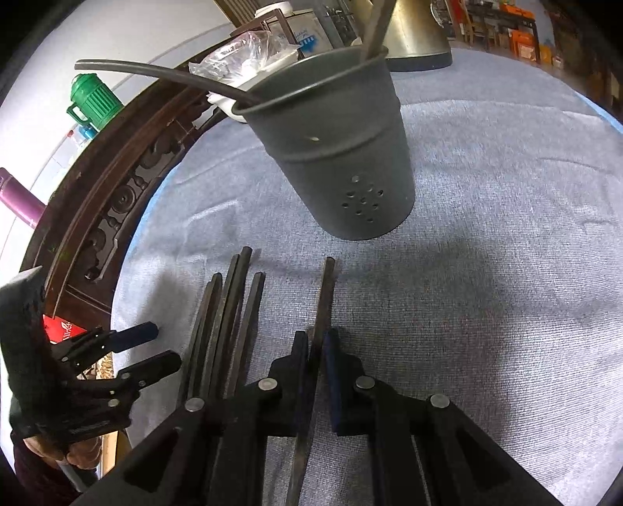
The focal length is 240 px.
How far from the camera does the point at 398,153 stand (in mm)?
104

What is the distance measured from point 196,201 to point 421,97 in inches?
12.40

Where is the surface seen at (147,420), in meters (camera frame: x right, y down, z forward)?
(-0.159, 0.139, 0.153)

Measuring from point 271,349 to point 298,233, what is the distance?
8.5 centimetres

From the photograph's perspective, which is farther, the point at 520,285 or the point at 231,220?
the point at 231,220

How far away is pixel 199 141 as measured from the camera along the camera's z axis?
17.01 inches

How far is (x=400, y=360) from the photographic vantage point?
0.11m

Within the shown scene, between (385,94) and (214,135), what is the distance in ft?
1.50

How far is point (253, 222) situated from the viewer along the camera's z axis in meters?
0.20

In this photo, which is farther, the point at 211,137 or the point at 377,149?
the point at 211,137

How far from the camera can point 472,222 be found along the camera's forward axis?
0.12m

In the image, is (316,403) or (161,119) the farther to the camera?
(161,119)

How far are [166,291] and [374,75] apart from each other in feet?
0.83

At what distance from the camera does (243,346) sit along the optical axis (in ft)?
0.48

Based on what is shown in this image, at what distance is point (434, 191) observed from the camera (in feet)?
0.47

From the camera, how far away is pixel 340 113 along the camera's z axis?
0.08 meters

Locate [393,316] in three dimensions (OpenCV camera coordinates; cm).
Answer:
(4.1, 2.2, 12.0)
